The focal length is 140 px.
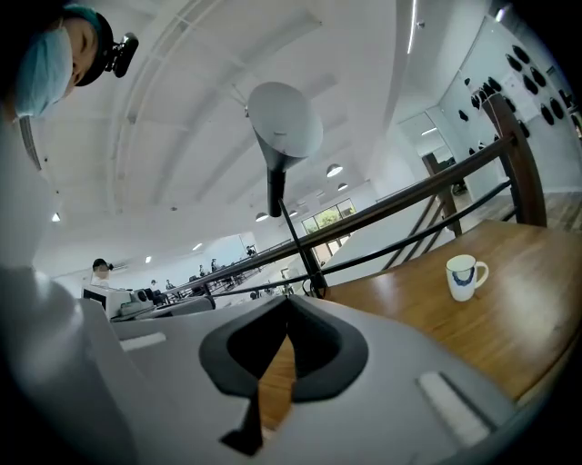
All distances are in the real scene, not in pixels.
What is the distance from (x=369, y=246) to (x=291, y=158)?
230.0 centimetres

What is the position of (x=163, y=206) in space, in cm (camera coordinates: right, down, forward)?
(-447.4, -84.8, 390.4)

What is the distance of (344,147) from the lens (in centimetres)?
510.5

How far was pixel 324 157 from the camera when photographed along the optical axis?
5358 millimetres

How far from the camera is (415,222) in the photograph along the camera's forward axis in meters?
1.695

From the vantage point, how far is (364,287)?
2.220 feet

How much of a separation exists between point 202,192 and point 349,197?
7.144 meters

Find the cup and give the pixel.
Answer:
(463, 275)

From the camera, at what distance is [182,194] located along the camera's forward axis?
4.031 m

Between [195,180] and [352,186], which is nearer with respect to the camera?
[195,180]

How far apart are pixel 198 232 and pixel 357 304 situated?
19.810 feet

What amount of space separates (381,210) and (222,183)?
5152 millimetres

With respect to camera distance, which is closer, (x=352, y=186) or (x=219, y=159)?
(x=219, y=159)

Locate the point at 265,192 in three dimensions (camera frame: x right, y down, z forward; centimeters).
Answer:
(-102.5, -176.6, 633.9)

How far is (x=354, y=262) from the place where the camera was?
834 millimetres

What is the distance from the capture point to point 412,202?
0.533 m

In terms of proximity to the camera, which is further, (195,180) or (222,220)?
(222,220)

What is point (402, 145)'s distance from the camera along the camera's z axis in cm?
249.0
